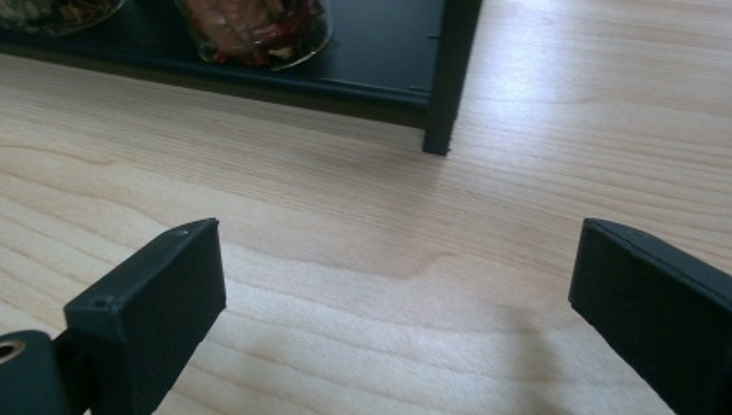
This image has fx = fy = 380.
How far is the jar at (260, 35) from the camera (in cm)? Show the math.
Actual span ≈ 5.9 cm
Edge pixels: (192, 35), (330, 35)
Apparent span = 330 - 192 = 138 px
Depth = focal length × actual span / apparent span = 380 × 5.9 / 138 = 16.2 cm
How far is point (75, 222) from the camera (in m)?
0.133
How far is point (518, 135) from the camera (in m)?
0.153
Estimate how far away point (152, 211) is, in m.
0.135
